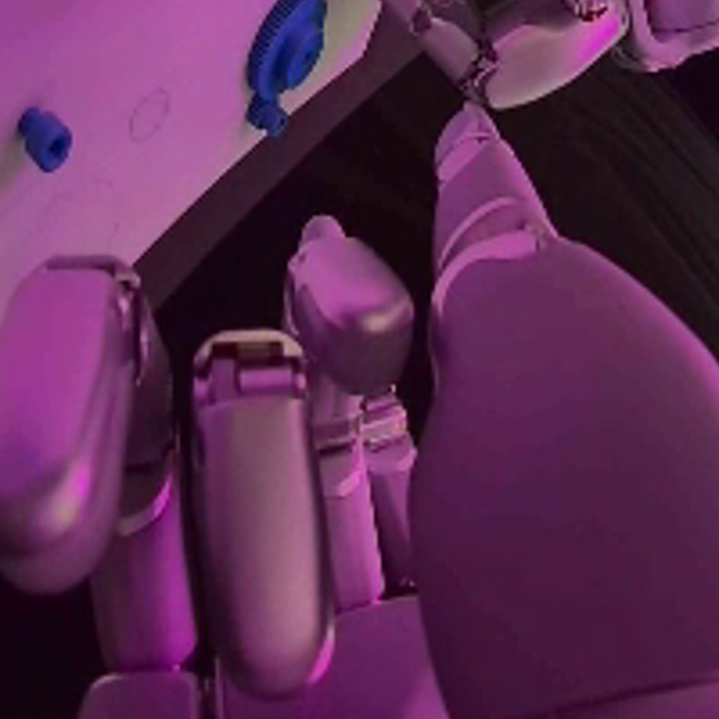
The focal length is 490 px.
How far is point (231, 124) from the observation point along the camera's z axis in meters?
0.284

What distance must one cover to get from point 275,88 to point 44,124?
173mm

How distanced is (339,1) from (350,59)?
0.334 feet

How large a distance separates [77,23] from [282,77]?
155 millimetres

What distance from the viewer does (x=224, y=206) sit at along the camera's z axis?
370mm

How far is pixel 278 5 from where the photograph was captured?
239 millimetres

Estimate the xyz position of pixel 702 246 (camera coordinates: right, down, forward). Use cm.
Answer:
(126.9, -32.7, 147.7)

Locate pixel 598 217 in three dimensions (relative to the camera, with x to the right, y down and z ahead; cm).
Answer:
(67.9, -32.5, 124.3)

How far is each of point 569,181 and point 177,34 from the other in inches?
50.80

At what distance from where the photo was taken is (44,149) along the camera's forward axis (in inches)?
4.96

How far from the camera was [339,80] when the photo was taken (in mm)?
432

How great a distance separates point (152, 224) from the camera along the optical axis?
0.266m

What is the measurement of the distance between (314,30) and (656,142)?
1885 millimetres

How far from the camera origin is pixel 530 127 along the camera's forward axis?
124.8cm

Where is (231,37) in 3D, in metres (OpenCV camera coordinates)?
(-0.069, -0.127, 0.222)

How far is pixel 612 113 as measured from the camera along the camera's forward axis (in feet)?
4.971

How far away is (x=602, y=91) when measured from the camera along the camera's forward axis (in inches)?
60.69
